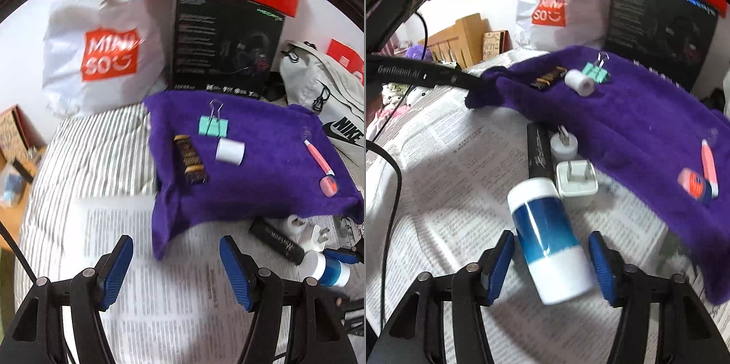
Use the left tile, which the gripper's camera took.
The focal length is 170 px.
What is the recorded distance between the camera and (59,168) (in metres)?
0.213

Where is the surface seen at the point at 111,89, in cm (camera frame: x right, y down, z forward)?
(-11.3, -15.4, 23.6)

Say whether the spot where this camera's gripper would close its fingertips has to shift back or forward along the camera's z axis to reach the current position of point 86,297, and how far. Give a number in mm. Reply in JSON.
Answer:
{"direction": "back", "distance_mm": 76}

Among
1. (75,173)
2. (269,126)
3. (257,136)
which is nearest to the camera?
(75,173)

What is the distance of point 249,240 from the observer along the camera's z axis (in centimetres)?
17.3

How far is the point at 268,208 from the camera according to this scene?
0.535ft

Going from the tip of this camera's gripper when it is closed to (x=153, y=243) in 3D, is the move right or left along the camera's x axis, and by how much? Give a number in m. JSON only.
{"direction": "left", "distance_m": 0.021}

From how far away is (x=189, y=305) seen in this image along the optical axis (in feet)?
0.438

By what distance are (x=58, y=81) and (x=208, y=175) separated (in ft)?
0.983

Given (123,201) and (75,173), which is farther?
(75,173)

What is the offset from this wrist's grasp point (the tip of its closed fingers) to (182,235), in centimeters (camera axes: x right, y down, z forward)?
(0.5, 1.1, 4.6)

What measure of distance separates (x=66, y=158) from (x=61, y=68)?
0.159 metres

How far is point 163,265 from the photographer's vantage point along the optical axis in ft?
0.506

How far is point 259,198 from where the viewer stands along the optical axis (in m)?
0.199

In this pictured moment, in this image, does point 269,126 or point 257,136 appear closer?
point 257,136

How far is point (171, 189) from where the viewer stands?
0.506ft

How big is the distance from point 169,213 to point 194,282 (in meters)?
0.075

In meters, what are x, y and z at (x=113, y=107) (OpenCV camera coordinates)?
(-0.124, -0.140, 0.277)

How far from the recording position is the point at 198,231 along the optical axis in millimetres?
177

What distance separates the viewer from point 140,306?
129 mm

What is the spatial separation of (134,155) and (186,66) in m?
0.209

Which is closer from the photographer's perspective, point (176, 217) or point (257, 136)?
point (176, 217)

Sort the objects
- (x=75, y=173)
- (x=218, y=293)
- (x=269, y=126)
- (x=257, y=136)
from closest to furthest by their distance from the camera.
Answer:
(x=218, y=293) → (x=75, y=173) → (x=257, y=136) → (x=269, y=126)

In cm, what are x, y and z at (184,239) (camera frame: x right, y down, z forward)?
(0.3, 6.0, 17.1)

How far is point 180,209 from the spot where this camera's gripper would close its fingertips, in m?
0.033

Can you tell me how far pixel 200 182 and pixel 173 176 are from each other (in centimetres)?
4.3

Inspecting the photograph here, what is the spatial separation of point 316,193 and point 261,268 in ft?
0.724
